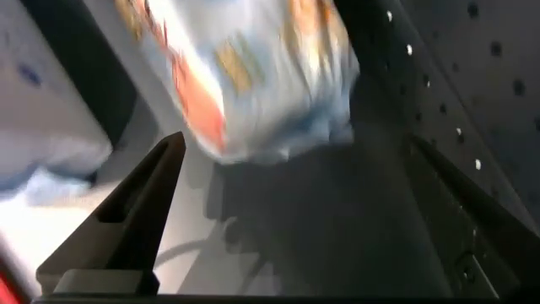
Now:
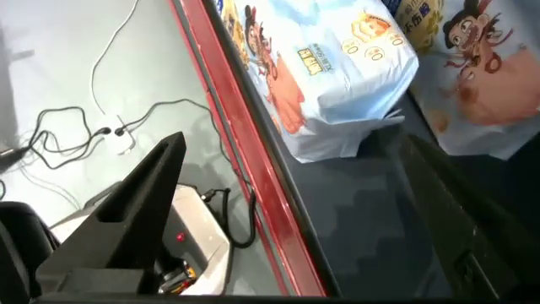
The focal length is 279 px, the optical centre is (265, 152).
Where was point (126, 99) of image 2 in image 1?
out of view
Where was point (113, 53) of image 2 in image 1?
out of view
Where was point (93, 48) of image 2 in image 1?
out of view
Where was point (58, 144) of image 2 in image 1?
out of view
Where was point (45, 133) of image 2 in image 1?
out of view
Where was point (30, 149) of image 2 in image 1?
out of view
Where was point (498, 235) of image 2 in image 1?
on the gripper
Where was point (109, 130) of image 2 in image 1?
out of view
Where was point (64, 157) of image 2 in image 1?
out of view
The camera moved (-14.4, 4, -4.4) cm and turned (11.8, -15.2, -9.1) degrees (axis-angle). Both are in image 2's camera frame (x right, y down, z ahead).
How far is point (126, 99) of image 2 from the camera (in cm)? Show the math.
Same point in image 1: out of view, so can't triangulate
Depth by eye ≈ 125.2 cm
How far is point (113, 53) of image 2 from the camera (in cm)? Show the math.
Same point in image 1: out of view, so can't triangulate
Depth by eye ≈ 132.6 cm
